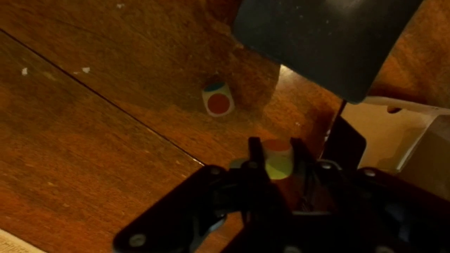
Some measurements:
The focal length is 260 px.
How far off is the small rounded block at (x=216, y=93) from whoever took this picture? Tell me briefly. Maybe 0.172 m.
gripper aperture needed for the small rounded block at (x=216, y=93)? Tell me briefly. roughly 0.019 m
